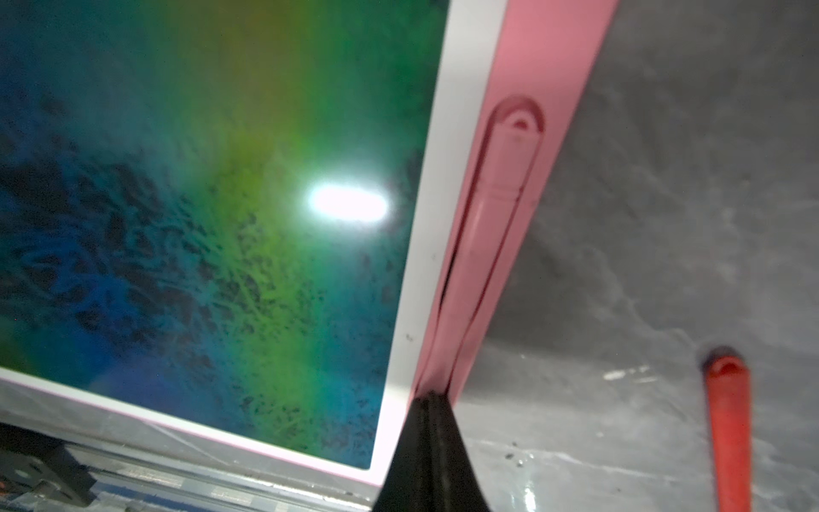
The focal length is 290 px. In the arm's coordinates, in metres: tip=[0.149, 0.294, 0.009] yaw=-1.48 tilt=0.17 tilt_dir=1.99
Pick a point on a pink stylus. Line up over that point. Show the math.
Pink stylus: at (487, 248)
Spot straight below the gripper: (417, 402)
Error right in the picture ~ 0.015 m
Error up in the picture ~ 0.060 m
Picture right, in the arm's axes = (cos(yaw), sin(yaw)) = (cos(-1.48), sin(-1.48)) = (0.091, -0.996)
Picture up, in the arm's axes = (-sin(yaw), cos(yaw)) = (0.996, 0.091)
Move = error right * picture right + error up * picture up = 0.015 * (0.091, -0.996) + 0.060 * (0.996, 0.091) = (0.061, -0.009) m
New position = tip + move = (0.149, 0.294) + (0.061, -0.009) = (0.210, 0.285) m
Distance to move = sqrt(0.061**2 + (-0.009)**2) = 0.062 m
Lined up to begin with (within 0.02 m)? 0.062 >= 0.02, so no
